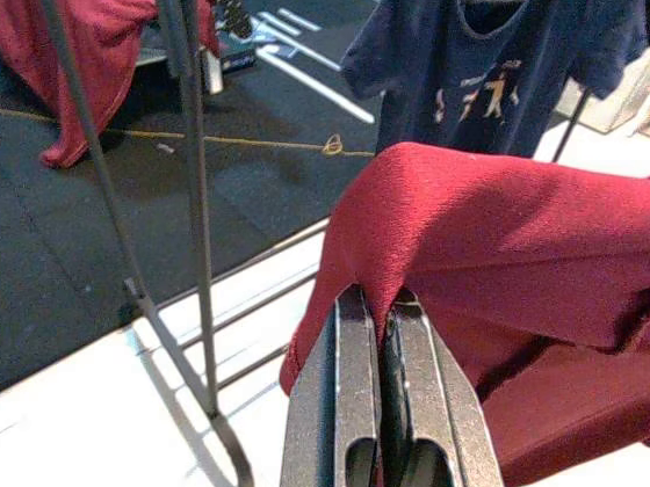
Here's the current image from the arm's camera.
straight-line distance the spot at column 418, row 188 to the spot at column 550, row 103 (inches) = 31.2
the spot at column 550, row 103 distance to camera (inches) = 30.1
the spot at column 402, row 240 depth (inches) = 3.6
